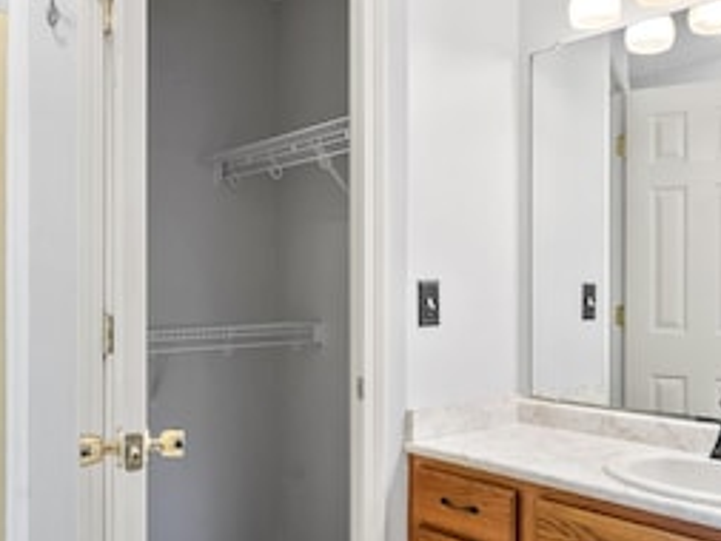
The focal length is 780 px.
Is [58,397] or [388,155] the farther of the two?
[388,155]

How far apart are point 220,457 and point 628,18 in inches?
92.9

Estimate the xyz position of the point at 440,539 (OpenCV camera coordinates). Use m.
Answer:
(0.22, 0.72, 2.06)

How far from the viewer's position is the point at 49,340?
1.83 m

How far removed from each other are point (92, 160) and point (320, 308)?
5.80 feet

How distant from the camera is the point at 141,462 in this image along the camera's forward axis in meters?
1.24

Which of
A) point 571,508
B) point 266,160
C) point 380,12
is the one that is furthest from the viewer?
point 266,160

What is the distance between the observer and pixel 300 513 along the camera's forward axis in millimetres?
3448

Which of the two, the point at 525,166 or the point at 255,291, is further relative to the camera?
the point at 255,291

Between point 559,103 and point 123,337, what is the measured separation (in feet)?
5.37

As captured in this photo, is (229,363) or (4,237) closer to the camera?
(4,237)

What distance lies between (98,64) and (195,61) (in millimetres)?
1684

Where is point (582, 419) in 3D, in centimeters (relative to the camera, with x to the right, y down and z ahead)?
(65, 44, 224)

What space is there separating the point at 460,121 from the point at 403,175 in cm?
28

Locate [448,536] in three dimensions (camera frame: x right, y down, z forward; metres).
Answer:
(0.24, 0.70, 2.03)

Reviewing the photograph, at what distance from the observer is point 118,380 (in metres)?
1.26

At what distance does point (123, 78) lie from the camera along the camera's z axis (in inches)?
49.3

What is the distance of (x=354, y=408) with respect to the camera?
2212 mm

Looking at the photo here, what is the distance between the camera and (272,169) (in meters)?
3.18

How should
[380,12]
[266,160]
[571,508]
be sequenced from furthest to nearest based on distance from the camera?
[266,160] > [380,12] > [571,508]

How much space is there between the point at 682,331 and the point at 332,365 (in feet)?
5.25

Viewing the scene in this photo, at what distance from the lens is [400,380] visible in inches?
86.1

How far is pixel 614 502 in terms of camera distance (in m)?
1.64
